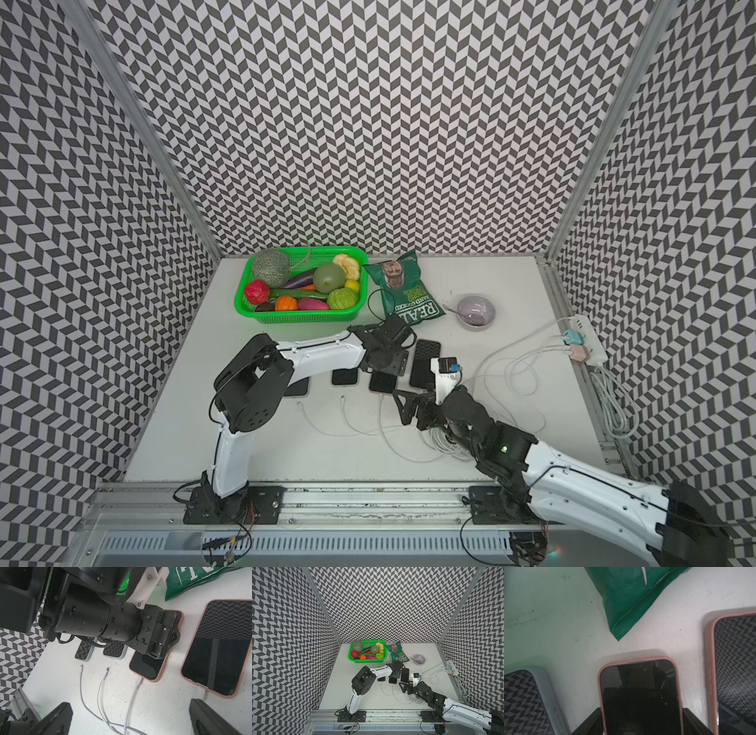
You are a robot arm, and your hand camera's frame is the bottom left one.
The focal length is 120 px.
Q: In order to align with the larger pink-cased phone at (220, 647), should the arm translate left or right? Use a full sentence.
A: For alignment with the larger pink-cased phone at (220, 647), the direction of travel is right.
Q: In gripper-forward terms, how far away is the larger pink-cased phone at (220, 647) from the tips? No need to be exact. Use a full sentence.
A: The fingertips would draw even with the larger pink-cased phone at (220, 647) after a forward move of 9 cm.
